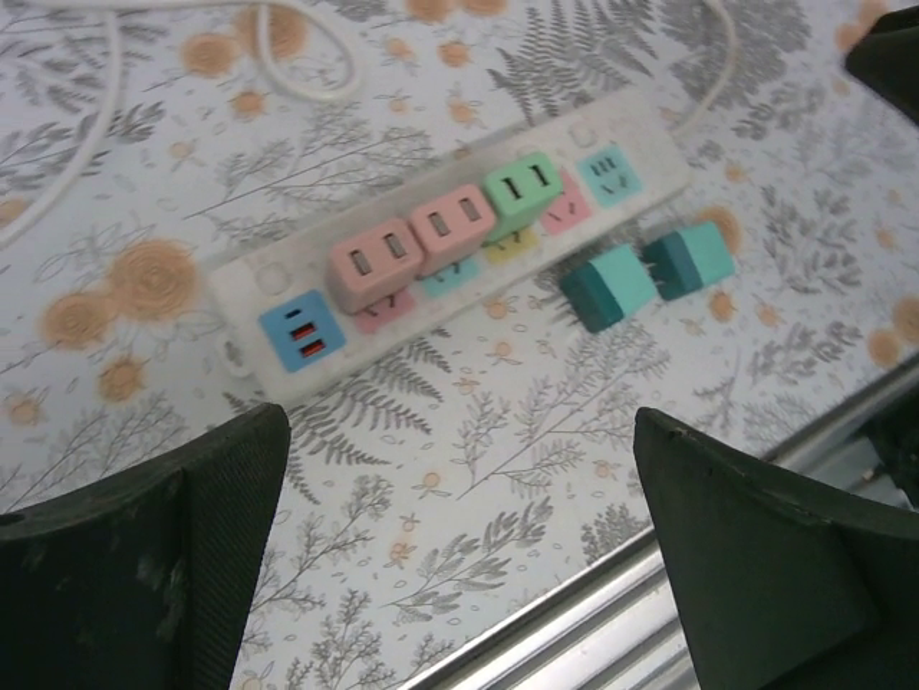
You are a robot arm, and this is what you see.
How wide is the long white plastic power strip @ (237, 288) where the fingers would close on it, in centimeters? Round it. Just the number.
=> 8
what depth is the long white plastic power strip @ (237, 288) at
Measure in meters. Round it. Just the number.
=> 0.28
